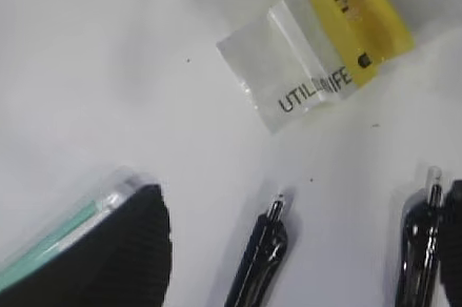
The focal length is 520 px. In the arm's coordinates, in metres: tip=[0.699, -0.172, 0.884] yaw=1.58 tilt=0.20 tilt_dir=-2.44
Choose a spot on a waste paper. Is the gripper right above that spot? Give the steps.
Waste paper: at (317, 45)
Going straight down, the gripper lands at: (322, 107)
Gap right in the picture ≈ -0.002 m
Gap up in the picture ≈ 0.025 m
Picture right, in the arm's axes = (cos(yaw), sin(yaw)) = (cos(1.58), sin(1.58)) = (-0.009, 1.000)
Picture up, in the arm's axes = (-sin(yaw), cos(yaw)) = (-1.000, -0.009)
Move = gap right × picture right + gap up × picture up = -0.002 × (-0.009, 1.000) + 0.025 × (-1.000, -0.009) = (-0.025, -0.002) m
Target = tip + move = (0.699, -0.172) + (-0.025, -0.002) = (0.674, -0.174) m
Distance to move = √((-0.025)² + (-0.002)²) = 0.025 m
Lined up (within 0.02 m)? 0.025 ≥ 0.02, so no
